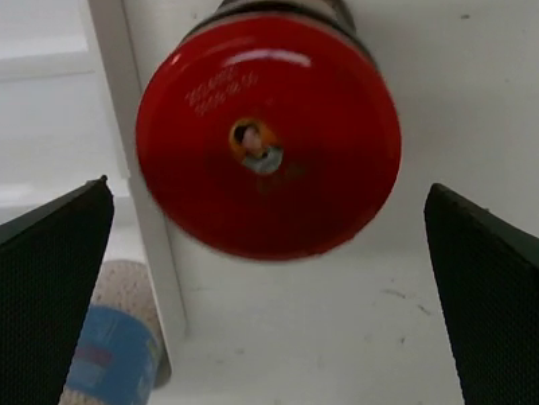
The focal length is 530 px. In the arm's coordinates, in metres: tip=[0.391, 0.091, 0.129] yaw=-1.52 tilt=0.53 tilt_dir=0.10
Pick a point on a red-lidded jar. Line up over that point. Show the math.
Red-lidded jar: at (269, 140)
Spot straight below the gripper: (267, 193)
Offset right in the picture ≈ 0.001 m
Offset up in the picture ≈ 0.022 m
Picture right, in the arm's axes = (cos(yaw), sin(yaw)) = (cos(-1.52), sin(-1.52)) = (0.051, -0.999)
Picture up, in the arm's axes = (-sin(yaw), cos(yaw)) = (0.999, 0.051)
Move = offset right × picture right + offset up × picture up = 0.001 × (0.051, -0.999) + 0.022 × (0.999, 0.051) = (0.022, 0.000) m
Target = tip + move = (0.391, 0.091) + (0.022, 0.000) = (0.413, 0.091) m
Length of the move = √(0.022² + 0.000²) = 0.022 m
Lined up before moving (within 0.02 m)? 0.022 ≥ 0.02, so no
